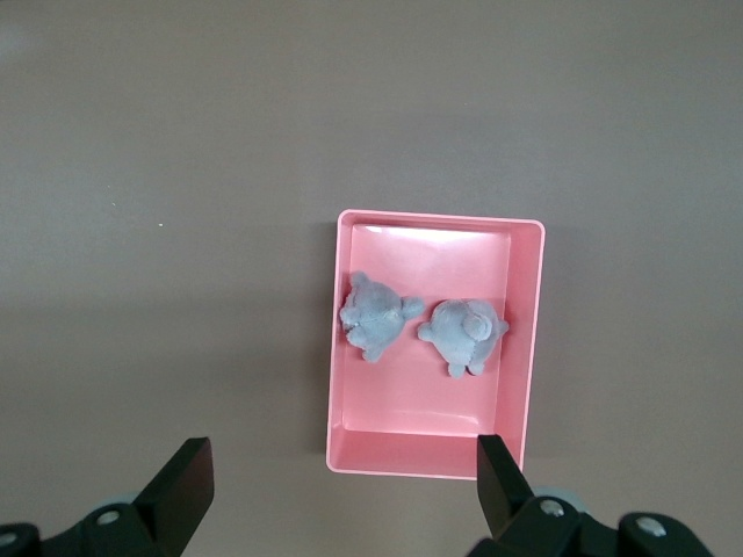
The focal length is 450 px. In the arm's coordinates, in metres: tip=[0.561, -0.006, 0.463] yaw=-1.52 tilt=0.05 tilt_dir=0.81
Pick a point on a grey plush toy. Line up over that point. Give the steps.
Grey plush toy: at (375, 313)
Going straight down, the gripper lands at: (373, 302)
Offset right in the picture ≈ 0.002 m
Offset up in the picture ≈ -0.013 m
Picture right, in the arm's axes = (cos(yaw), sin(yaw)) = (cos(-1.52), sin(-1.52)) = (0.051, -0.999)
Picture up, in the arm's axes = (-sin(yaw), cos(yaw)) = (0.999, 0.051)
Move = offset right * picture right + offset up * picture up = 0.002 * (0.051, -0.999) + (-0.013) * (0.999, 0.051) = (-0.013, -0.003) m
New position = tip + move = (0.561, -0.006) + (-0.013, -0.003) = (0.548, -0.009) m
Length of the move = sqrt((-0.013)^2 + (-0.003)^2) = 0.013 m
Lined up already (within 0.02 m)? 0.013 < 0.02, so yes
